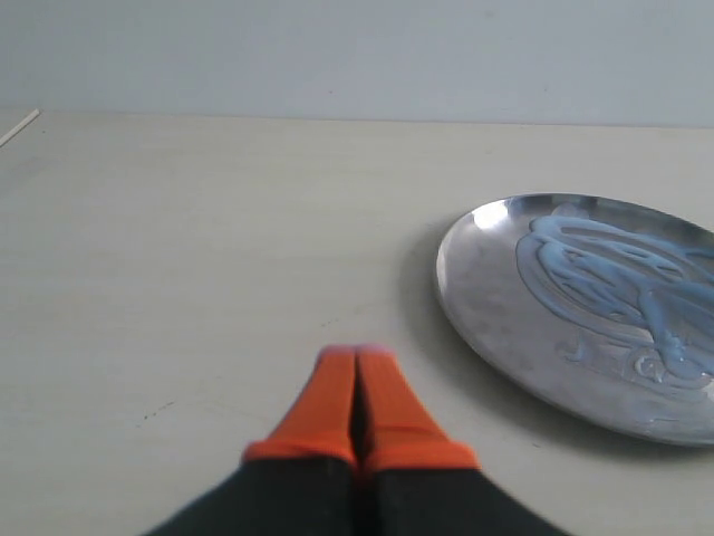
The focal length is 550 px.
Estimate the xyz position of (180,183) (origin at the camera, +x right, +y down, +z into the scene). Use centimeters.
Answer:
(-16.4, -5.6, 51.7)

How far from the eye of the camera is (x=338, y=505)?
0.211 ft

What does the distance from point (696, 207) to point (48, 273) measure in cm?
54.8

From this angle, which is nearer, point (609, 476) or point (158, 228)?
point (609, 476)

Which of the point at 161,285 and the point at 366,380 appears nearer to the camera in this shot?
the point at 366,380

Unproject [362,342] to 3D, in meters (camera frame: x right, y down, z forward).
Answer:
(0.004, 0.064, 0.356)

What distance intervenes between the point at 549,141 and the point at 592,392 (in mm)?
360

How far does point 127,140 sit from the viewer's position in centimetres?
59.0

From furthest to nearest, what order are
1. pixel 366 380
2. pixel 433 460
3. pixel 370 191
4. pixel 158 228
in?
pixel 370 191
pixel 158 228
pixel 366 380
pixel 433 460

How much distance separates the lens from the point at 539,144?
610mm

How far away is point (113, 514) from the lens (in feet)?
0.864

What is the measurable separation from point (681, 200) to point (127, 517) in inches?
20.15

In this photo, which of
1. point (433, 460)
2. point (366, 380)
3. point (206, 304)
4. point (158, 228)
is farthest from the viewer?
point (158, 228)

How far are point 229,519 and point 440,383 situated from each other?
28.6 cm

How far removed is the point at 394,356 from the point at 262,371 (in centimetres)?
8.2

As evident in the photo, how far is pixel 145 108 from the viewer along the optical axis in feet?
2.121

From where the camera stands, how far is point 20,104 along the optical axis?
64.3cm

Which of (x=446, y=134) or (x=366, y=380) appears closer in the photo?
(x=366, y=380)

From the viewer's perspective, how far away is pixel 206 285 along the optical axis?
1.308ft

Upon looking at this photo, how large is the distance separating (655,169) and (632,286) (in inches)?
8.48

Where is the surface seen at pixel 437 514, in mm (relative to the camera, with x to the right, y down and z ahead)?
(9, 31, 63)

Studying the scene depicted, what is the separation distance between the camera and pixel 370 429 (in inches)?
3.57

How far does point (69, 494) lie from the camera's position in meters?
0.271
